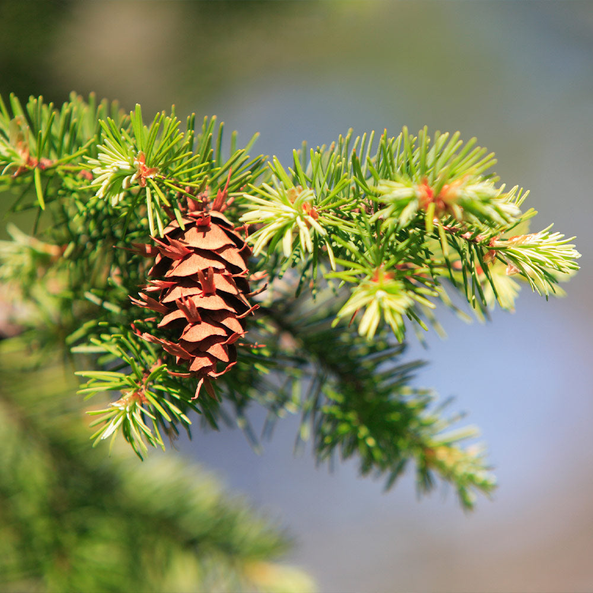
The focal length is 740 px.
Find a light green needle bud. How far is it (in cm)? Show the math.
Location: (284, 218)
Edge pixels: (248, 210), (324, 228)
Size in the image = √((324 − 248)² + (228 − 210)²) = 78 px
True size ≈ 2.5 cm
Distance from the camera = focal length × true size ÷ size in the image = 740 × 2.5 ÷ 78 = 23.7 cm
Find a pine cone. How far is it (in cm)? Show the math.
Location: (199, 290)
Edge pixels: (197, 395), (199, 201)
Size in the image = √((199 − 197)² + (395 − 201)²) = 194 px
True size ≈ 6.5 cm
Distance from the camera = focal length × true size ÷ size in the image = 740 × 6.5 ÷ 194 = 24.8 cm
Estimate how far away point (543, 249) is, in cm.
23.5
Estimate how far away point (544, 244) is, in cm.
23.7
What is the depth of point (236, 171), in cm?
26.2
